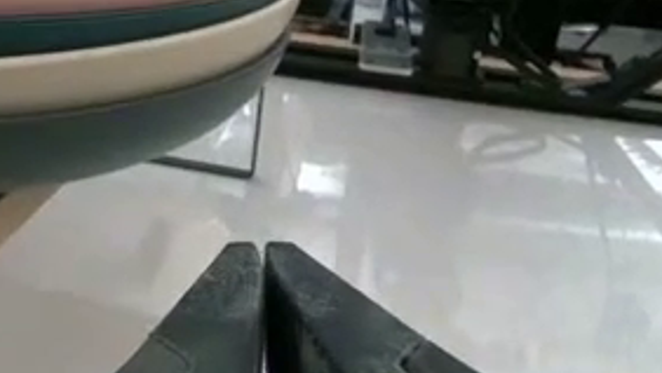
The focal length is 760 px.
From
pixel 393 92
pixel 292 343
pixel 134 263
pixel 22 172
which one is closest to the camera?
pixel 292 343

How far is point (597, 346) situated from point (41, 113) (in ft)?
1.173

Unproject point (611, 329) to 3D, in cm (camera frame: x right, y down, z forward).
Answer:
(14.4, 7.5, 43.5)

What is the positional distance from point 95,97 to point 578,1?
1054 millimetres

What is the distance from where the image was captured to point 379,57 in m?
0.779

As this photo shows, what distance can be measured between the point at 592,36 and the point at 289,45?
494 millimetres

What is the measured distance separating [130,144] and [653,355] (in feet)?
1.149

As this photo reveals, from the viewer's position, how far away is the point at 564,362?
0.401m

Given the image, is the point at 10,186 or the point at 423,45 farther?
the point at 423,45

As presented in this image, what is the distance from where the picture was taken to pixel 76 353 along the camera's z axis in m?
0.340

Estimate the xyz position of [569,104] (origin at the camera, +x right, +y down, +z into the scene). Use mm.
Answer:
(215, -77, 751)

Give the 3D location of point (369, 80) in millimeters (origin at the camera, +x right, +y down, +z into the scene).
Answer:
(34, -102, 748)

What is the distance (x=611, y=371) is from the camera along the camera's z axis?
40.0cm

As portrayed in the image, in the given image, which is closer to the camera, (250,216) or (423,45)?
(250,216)

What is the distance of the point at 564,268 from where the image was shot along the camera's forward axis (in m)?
0.484

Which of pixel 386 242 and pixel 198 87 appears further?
pixel 386 242

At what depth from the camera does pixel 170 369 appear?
0.223 ft

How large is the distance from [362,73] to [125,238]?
37.0 centimetres

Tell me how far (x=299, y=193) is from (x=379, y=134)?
0.142 metres

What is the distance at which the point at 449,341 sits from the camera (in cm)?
40.1

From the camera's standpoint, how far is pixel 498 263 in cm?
47.8

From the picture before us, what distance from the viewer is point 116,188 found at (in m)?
0.492

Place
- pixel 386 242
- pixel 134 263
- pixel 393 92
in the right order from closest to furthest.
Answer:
pixel 134 263 < pixel 386 242 < pixel 393 92
